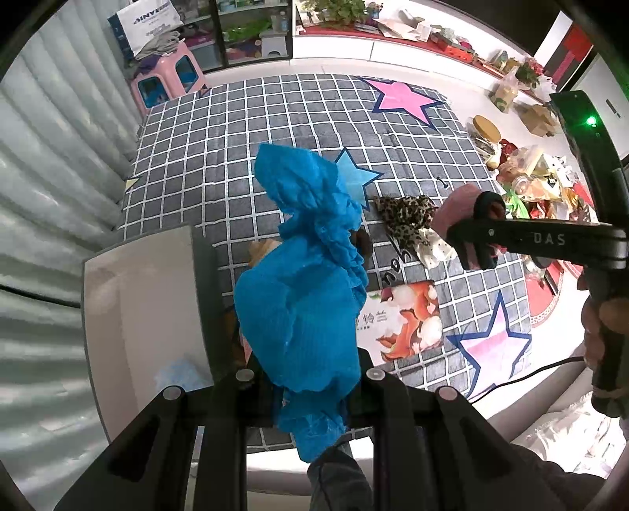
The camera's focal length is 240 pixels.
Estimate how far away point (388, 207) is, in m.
0.366
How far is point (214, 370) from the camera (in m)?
0.228
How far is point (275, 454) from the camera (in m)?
0.725
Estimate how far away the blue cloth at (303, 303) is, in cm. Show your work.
Real size ≈ 4.4 cm
Edges: (234, 298), (361, 308)
Size in the image = √((361 − 234)² + (308 − 298)²) = 127 px
Depth = focal length × real size ÷ size in the image = 240 × 4.4 ÷ 127 = 8.3 cm
